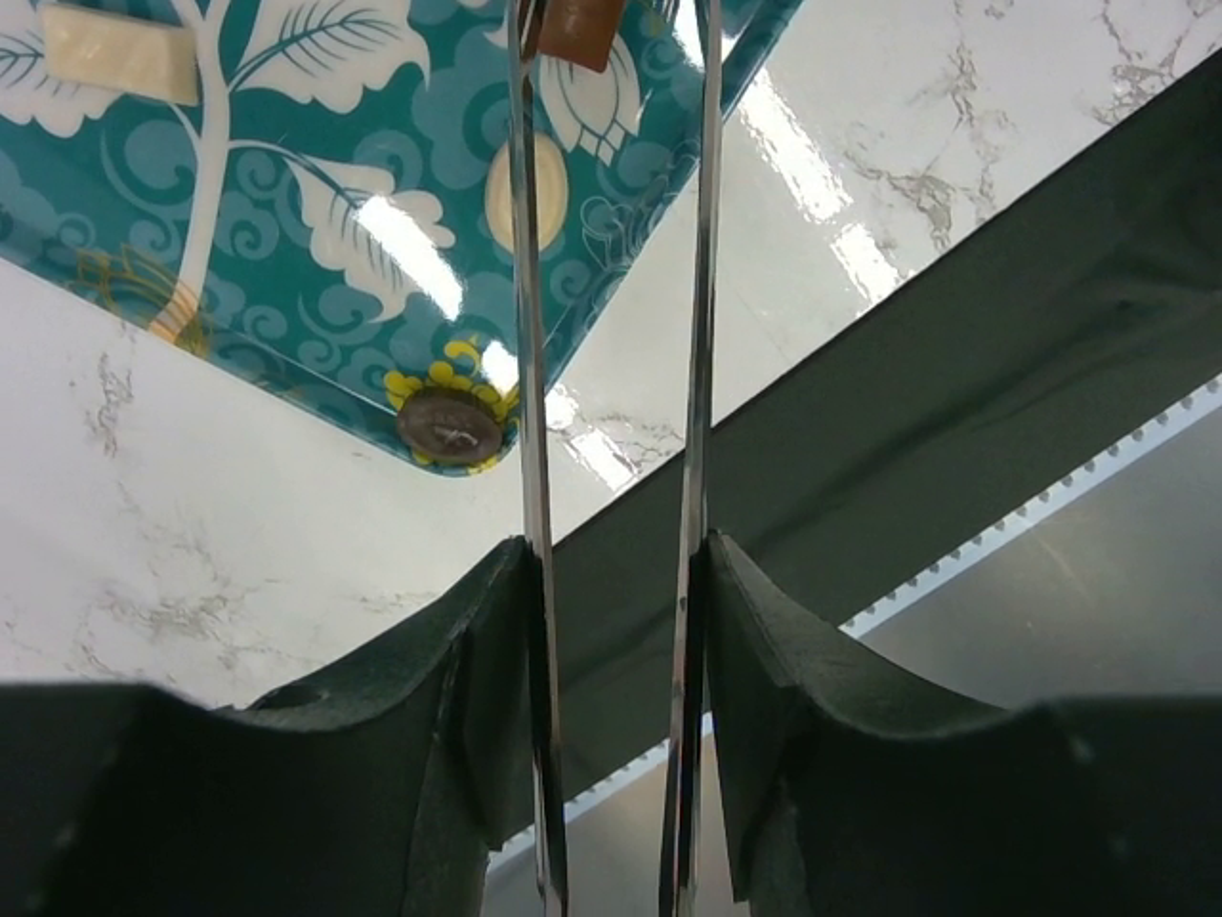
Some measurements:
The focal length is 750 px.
3D dist the teal tray at (x=291, y=228) to the dark round at (x=451, y=428): 8.3 cm
the dark round at (x=451, y=428) width: 3.6 cm
the teal tray distance from lens: 24.3 cm
measured depth of the dark round at (x=451, y=428): 26.1 cm
